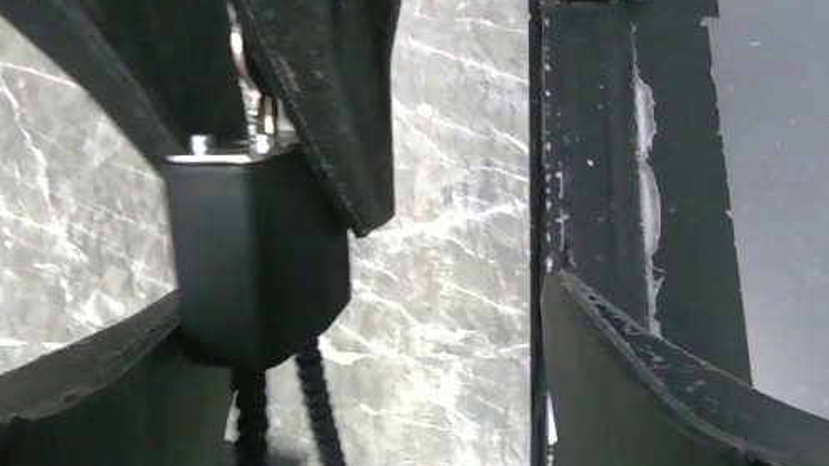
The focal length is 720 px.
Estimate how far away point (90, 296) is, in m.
0.480
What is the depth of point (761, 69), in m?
0.490
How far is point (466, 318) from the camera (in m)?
0.450
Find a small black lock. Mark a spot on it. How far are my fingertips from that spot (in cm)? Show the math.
Where the fingertips would meet: pixel (395, 285), depth ≈ 14.9 cm
Small black lock: pixel (257, 224), depth ≈ 9.9 cm
Ahead = object depth - fingertip depth = 9.9 - 14.9 = -5.0 cm
Right of the fingertips ≈ -1.7 cm
Down from the fingertips ≈ -1.4 cm
Straight-line distance = sqrt(ahead^2 + right^2 + down^2) = sqrt((-5.0)^2 + (-1.7)^2 + (-1.4)^2) = 5.5 cm
